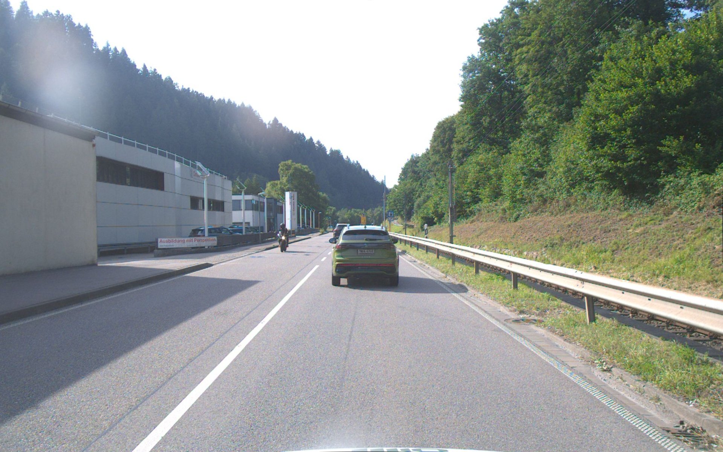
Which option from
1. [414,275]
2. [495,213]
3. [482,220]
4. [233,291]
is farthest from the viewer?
[482,220]

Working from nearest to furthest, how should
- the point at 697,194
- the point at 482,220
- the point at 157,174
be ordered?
the point at 697,194, the point at 157,174, the point at 482,220

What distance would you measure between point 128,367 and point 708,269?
18.3 meters

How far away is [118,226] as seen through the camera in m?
40.3

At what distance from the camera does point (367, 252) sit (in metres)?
14.5

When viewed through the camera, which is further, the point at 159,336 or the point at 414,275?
the point at 414,275

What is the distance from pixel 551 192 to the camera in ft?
150

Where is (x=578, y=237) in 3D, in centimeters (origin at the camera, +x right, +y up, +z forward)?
(1103, -73, 3168)

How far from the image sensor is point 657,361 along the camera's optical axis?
20.7ft

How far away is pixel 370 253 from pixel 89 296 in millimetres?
6198

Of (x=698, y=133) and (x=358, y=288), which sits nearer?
(x=358, y=288)

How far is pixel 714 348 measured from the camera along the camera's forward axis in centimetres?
686

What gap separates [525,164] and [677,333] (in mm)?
46207

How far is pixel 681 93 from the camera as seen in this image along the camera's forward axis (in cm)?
2763

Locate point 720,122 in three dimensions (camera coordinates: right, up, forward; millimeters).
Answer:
(15907, 4273, 27385)

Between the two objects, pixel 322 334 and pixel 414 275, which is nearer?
pixel 322 334

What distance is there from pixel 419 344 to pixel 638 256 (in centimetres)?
1907

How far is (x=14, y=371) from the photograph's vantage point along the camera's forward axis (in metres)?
6.37

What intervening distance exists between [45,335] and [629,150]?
27.9 m

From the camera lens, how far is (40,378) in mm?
6175

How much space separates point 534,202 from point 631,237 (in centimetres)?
2243

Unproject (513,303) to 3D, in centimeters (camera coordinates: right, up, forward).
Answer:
(273, -144, 1135)

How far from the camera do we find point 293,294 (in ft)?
45.0
